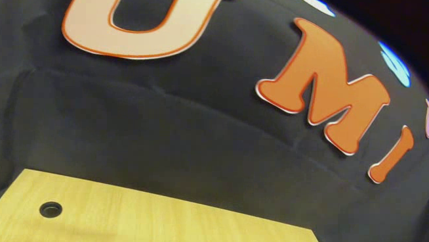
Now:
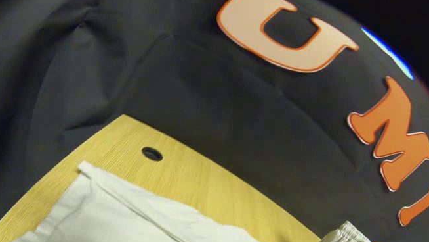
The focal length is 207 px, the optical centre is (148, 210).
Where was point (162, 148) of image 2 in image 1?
[63, 197]
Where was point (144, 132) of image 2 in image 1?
[45, 184]
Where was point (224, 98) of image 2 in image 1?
[99, 121]
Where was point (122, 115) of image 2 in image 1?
[23, 170]
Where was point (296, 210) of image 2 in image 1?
[245, 206]
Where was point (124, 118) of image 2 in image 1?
[25, 173]
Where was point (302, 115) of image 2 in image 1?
[200, 106]
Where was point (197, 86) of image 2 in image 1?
[67, 119]
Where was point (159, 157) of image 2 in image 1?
[59, 210]
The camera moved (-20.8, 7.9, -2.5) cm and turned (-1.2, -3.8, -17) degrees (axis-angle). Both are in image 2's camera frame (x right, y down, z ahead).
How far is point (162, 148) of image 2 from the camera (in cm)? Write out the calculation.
Same point in image 1: (63, 197)
Lens distortion: too large to triangulate
Depth ≈ 55.5 cm
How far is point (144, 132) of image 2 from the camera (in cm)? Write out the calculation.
Same point in image 1: (45, 184)
Lens distortion: too large to triangulate
Depth ≈ 57.3 cm
